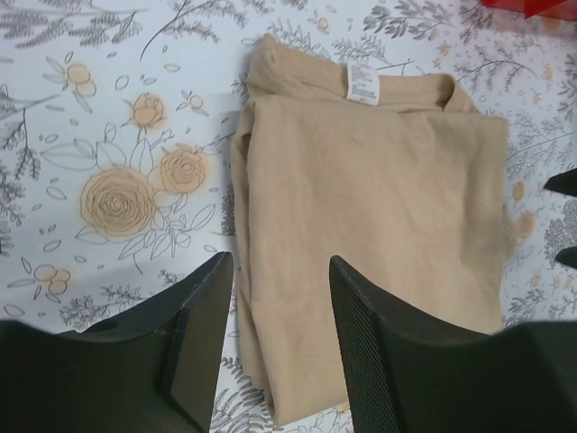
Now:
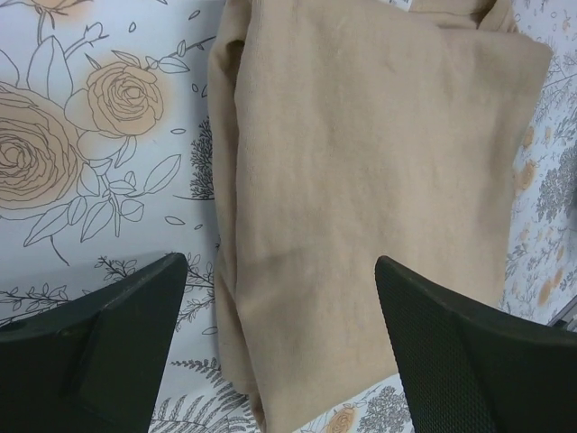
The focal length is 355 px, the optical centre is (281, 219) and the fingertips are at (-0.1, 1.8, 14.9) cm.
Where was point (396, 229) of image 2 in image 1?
[376, 258]
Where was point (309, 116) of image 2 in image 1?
[298, 177]
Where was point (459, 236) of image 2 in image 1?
[441, 268]
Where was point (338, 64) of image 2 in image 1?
[315, 142]
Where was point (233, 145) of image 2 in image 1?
[246, 198]
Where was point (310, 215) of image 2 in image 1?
[304, 245]
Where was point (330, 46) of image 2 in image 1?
[309, 132]
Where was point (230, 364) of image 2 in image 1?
[249, 363]
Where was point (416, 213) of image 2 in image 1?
[393, 246]
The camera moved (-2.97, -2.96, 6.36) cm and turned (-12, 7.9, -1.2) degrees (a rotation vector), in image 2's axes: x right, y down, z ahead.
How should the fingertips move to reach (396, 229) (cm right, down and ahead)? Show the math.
In image 1: (376, 258)
Lens distortion: small
With the camera's turn undone = (376, 258) rotated by (12, -7.9, 1.2) degrees = (325, 185)
Parallax in x = 325 − 396 = -71 px
Pixels from centre = 325 − 281 = 44 px
Depth = (focal length × move right − pixels from centre × move ahead) / parallax = (355 × (-2.97) − 44 × 6.36) / (-71) = (-1054.35 − 279.84) / (-71) = -1334.19 / (-71) = 18.8 cm
Right of the camera = (x − centre x) × depth / focal length = (396 − 281) × 18.8 / 355 = 6.1 cm
Down from the camera = (y − centre y) × depth / focal length = (229 − 219) × 18.8 / 355 = 0.5 cm
Offset = (right, down, depth) − fingertips = (6.1, 0.5, 18.8) − (-0.1, 1.8, 14.9) = (6.2, -1.3, 3.9) cm
Between the fingers? no
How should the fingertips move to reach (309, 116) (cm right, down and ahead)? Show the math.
In image 1: (298, 177)
Lens distortion: small
With the camera's turn undone = (298, 177) rotated by (12, -7.9, 1.2) degrees = (250, 98)
Parallax in x = 250 − 309 = -59 px
Pixels from centre = 250 − 281 = -31 px
Depth = (focal length × move right − pixels from centre × move ahead) / parallax = (355 × (-2.97) − (-31) × 6.36) / (-59) = (-1054.35 − (-197.16)) / (-59) = -857.19 / (-59) = 14.5 cm
Right of the camera = (x − centre x) × depth / focal length = (309 − 281) × 14.5 / 355 = 1.1 cm
Down from the camera = (y − centre y) × depth / focal length = (116 − 219) × 14.5 / 355 = -4.2 cm
Offset = (right, down, depth) − fingertips = (1.1, -4.2, 14.5) − (-0.1, 1.8, 14.9) = (1.2, -6.0, -0.4) cm
Between the fingers? no
